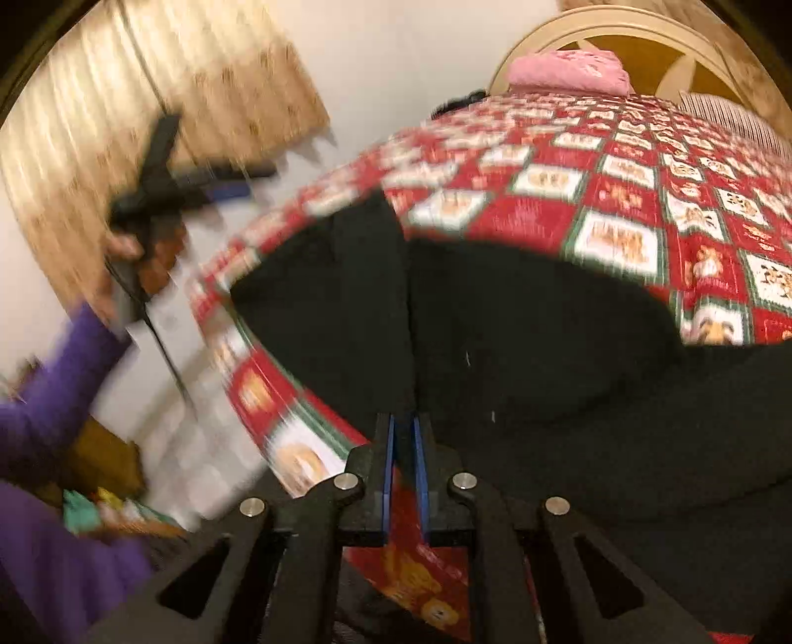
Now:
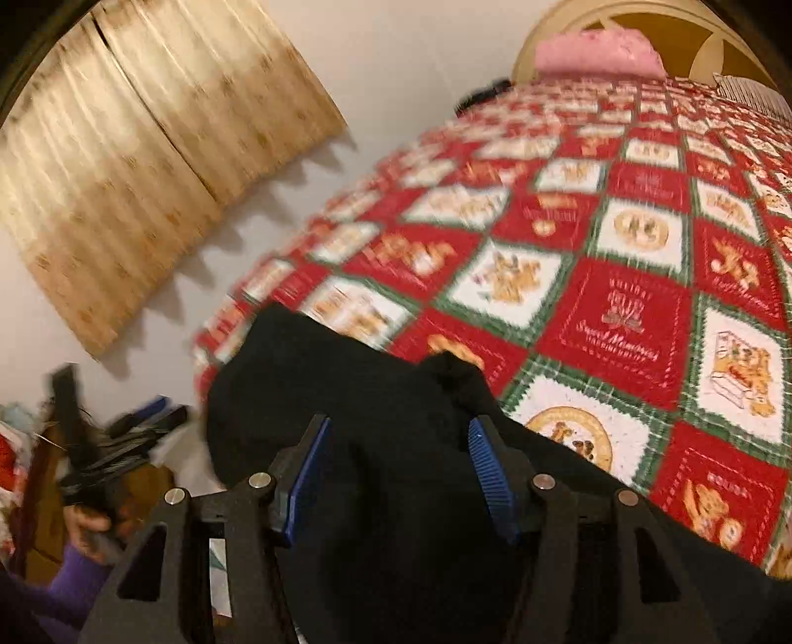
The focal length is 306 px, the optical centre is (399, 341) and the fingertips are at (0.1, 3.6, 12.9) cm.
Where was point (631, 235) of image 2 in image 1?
[539, 181]
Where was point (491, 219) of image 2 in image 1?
[442, 179]
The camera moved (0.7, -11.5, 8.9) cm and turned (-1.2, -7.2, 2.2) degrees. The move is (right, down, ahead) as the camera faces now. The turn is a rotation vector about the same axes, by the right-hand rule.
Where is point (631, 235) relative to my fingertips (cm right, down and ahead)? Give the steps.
Match in image 1: (539, 181)
Lens distortion: too large to triangulate
Depth by eye ≈ 17.8 cm
Right of the camera ≈ 18.3 cm
Down from the camera ≈ -8.4 cm
From the fingertips = (right, down, depth) − fingertips = (18.3, -8.4, 17.8) − (0.1, 3.6, 12.9) = (18.2, -12.0, 4.9) cm
Would closing now pinch that exact spot? no
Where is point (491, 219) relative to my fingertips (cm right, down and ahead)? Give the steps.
Match in image 1: (442, 179)
Lens distortion: too large to triangulate
Depth by eye ≈ 27.9 cm
Right of the camera ≈ 9.2 cm
Down from the camera ≈ -12.2 cm
From the fingertips = (right, down, depth) − fingertips = (9.2, -12.2, 27.9) − (0.1, 3.6, 12.9) = (9.1, -15.8, 15.0) cm
Would closing now pinch that exact spot? no
